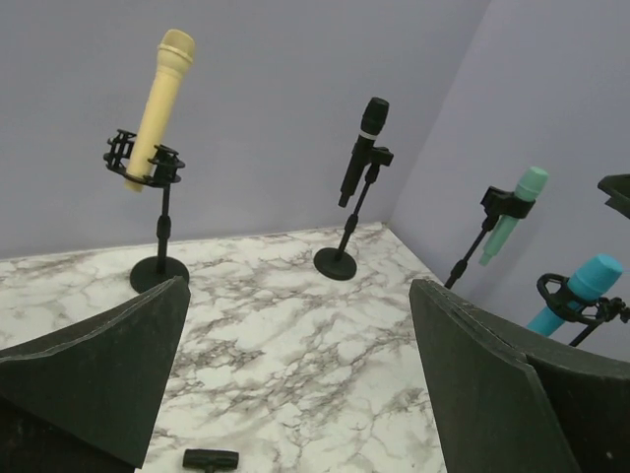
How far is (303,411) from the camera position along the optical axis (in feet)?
2.05

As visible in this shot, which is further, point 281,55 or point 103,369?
point 281,55

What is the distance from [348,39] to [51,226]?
0.68 meters

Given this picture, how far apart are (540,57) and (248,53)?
2.027 ft

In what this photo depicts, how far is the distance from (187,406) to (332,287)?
415 millimetres

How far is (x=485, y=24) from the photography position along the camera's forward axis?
0.91m

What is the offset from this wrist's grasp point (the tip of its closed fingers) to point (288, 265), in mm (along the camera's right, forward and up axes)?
(-61, 758, -38)

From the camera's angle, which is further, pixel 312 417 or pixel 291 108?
pixel 291 108

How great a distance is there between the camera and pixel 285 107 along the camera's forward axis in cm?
80.3

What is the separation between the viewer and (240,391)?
61.9cm

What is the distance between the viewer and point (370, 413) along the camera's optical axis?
2.152 feet

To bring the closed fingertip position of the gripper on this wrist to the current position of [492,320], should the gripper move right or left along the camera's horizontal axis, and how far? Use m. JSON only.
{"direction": "right", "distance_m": 0.051}

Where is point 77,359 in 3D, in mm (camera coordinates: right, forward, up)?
(-51, 81, -25)

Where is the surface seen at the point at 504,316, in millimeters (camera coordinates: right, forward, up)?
(458, 939, -185)

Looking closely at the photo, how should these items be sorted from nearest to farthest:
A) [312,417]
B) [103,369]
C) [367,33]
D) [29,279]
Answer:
[103,369] < [312,417] < [29,279] < [367,33]

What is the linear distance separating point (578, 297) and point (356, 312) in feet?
1.40

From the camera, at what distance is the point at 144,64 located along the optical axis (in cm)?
62.4

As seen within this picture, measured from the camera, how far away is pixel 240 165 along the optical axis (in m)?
0.83

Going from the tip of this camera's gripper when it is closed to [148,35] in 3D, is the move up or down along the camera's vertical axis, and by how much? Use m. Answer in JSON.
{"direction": "up", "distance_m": 0.343}

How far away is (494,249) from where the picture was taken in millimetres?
824

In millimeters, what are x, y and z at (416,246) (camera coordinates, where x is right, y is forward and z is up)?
(295, 1147, -17)

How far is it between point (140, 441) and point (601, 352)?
93.4 cm

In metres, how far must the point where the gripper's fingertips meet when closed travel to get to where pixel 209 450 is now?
0.47

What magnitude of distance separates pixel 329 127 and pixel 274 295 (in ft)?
1.31

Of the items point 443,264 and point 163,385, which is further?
point 443,264

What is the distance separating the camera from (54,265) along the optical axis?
2.336ft

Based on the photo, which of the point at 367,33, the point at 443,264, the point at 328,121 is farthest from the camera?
the point at 443,264
